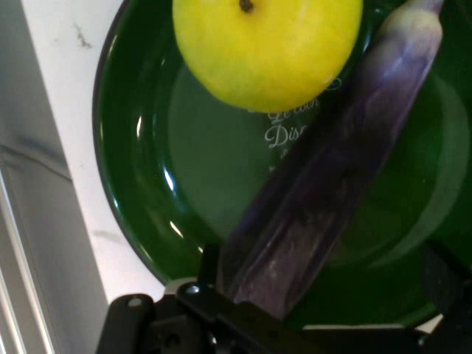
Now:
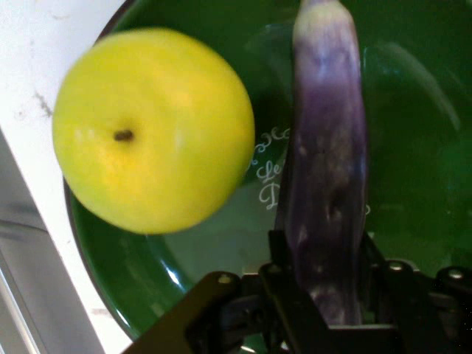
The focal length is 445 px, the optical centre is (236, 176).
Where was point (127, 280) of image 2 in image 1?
[134, 203]
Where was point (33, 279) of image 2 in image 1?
[31, 206]
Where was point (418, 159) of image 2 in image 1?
[408, 132]
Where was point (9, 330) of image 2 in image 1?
[5, 246]
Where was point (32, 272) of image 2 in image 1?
[30, 200]
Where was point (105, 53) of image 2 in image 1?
out of view
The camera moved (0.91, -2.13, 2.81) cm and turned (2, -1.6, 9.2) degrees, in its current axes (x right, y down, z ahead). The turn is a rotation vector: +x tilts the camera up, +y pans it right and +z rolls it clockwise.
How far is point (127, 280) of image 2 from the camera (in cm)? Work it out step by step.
Match in image 1: (134, 203)
Lens distortion: small
Corrected for the turn = (134, 203) rotated by (-2, 1.6, -9.2) degrees = (153, 233)
Disparity in y = 233 - 280 = -47 px
Pixels from centre = 233 - 176 = 57 px
Depth = (focal length * move down - pixels from centre * move ahead) / disparity = (445 * (-2.13) - 57 * 2.81) / (-47) = (-947.85 - 160.17) / (-47) = -1108.02 / (-47) = 23.6 cm
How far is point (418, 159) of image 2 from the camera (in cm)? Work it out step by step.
Match in image 1: (408, 132)
Lens distortion: small
Corrected for the turn = (408, 132) rotated by (-2, 1.6, -9.2) degrees = (414, 119)
Disparity in y = 119 - 159 = -40 px
Pixels from centre = 119 - 176 = -57 px
Depth = (focal length * move down - pixels from centre * move ahead) / disparity = (445 * (-2.13) - (-57) * 2.81) / (-40) = (-947.85 - (-160.17)) / (-40) = -787.68 / (-40) = 19.7 cm
